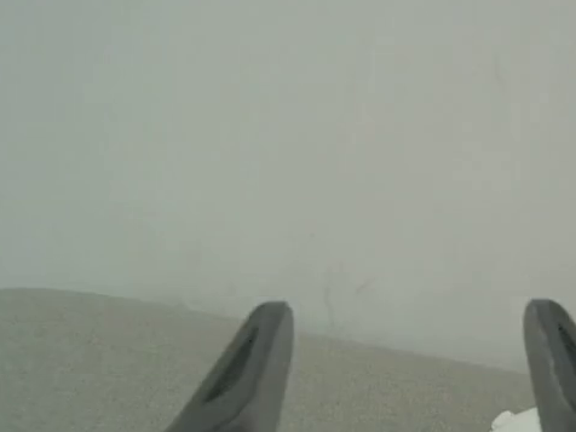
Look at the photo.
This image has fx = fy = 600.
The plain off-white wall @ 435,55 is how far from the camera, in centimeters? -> 51.6 cm
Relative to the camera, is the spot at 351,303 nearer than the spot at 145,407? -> no
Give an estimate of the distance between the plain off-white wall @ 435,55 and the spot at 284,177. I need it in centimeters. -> 18.1 cm
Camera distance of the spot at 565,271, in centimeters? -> 54.8 cm
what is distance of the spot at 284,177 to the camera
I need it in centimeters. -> 58.5 cm
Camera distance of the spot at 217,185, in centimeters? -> 60.4 cm
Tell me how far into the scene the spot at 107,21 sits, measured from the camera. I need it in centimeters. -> 57.6 cm
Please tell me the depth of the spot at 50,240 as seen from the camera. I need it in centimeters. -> 66.2 cm
